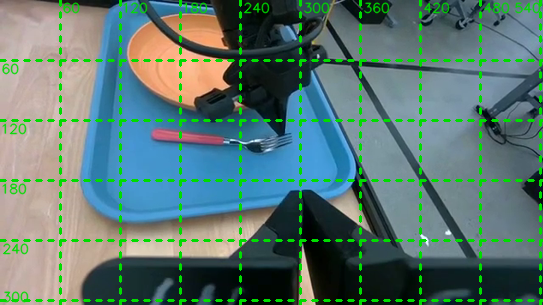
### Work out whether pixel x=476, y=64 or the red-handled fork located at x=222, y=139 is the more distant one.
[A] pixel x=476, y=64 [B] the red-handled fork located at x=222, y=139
A

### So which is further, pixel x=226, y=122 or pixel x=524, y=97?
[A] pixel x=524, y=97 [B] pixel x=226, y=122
A

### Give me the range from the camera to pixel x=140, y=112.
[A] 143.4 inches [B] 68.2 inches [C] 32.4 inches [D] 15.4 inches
D

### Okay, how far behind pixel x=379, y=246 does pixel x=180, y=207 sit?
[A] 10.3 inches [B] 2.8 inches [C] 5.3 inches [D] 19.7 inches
A

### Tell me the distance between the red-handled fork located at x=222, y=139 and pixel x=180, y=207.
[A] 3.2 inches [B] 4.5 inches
B

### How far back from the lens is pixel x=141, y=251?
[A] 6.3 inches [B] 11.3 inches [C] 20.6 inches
B

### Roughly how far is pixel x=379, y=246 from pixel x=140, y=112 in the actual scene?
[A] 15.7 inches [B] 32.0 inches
A

